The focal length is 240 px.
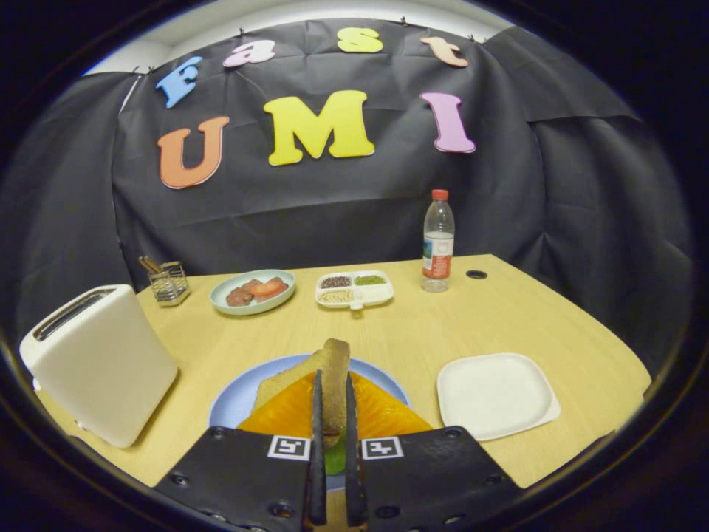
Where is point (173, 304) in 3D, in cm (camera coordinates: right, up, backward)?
(-45.5, -11.0, -46.1)

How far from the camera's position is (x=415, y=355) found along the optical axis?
301mm

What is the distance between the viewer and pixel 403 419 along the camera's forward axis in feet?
0.266

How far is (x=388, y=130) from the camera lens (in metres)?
0.681

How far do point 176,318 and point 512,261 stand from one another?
3.792 feet

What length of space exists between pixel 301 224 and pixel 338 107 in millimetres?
503

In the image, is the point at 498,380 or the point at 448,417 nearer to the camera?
the point at 448,417

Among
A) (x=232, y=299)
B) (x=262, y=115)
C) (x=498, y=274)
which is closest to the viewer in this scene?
(x=232, y=299)

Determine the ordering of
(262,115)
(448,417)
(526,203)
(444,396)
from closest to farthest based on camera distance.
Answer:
(448,417) < (444,396) < (262,115) < (526,203)

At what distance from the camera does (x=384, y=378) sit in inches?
8.81

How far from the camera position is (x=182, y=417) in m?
0.166

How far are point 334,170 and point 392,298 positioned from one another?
0.515 metres

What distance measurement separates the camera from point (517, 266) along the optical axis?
2.763ft

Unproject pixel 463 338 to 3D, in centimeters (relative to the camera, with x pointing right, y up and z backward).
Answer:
(17.1, -12.8, -32.6)

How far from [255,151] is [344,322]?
69.7 centimetres

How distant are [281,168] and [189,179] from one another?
351 millimetres

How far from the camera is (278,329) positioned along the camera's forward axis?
1.264ft

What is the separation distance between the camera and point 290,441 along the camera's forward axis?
0.058m

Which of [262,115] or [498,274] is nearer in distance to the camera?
[498,274]

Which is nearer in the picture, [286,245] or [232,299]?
[232,299]

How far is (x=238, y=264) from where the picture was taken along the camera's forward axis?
30.39 inches

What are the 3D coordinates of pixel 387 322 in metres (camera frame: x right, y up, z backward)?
(0.057, -0.111, -0.395)
